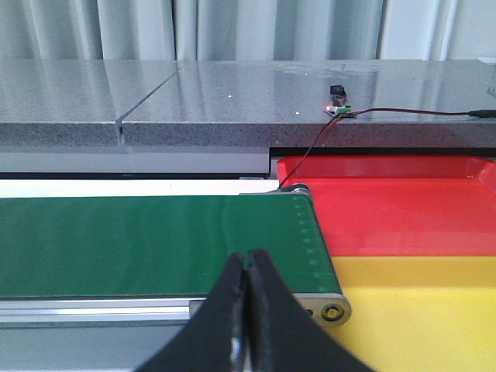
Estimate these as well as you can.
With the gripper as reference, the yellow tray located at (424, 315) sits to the right.
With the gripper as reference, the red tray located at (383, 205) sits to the right.
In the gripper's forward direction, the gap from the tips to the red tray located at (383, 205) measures 37.7 cm.
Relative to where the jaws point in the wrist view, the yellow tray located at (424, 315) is 16.2 cm down.
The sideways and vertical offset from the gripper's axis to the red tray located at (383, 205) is 18.1 cm right and 14.8 cm down.
